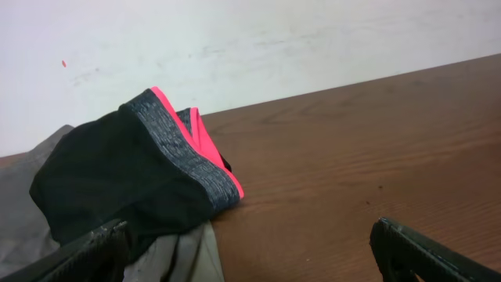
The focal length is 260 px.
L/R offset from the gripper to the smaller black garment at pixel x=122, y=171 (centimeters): left 13.0
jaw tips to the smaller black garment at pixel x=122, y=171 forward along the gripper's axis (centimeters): 14.4
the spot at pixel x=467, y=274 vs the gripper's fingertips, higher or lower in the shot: lower
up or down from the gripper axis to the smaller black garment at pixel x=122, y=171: down
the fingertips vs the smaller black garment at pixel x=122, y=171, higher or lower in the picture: lower
